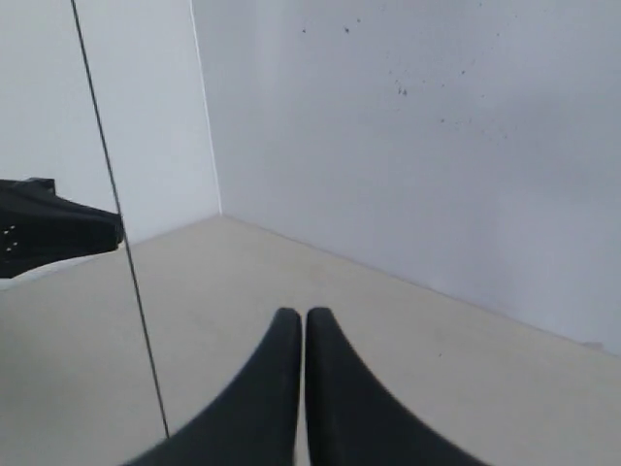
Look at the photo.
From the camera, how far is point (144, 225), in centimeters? 102.1 cm
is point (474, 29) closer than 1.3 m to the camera Yes
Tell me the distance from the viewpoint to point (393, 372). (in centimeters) 60.1 cm
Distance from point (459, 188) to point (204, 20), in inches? 25.3 in
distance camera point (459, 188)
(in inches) 28.2 in
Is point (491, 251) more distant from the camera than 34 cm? Yes
